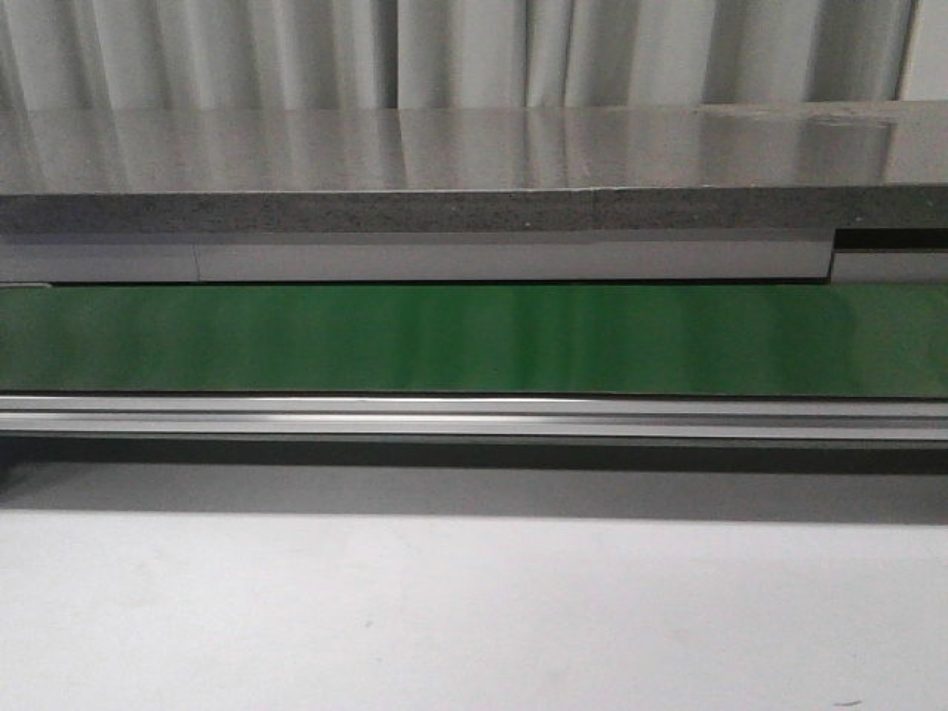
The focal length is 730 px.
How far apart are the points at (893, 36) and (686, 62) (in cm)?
32.5
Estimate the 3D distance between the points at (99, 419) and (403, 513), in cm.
16.2
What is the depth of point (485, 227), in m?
0.669
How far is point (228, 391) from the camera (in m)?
0.364
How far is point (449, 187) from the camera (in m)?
0.650
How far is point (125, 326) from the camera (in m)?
0.441
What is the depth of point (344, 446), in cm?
44.0
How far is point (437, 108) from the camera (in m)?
1.252
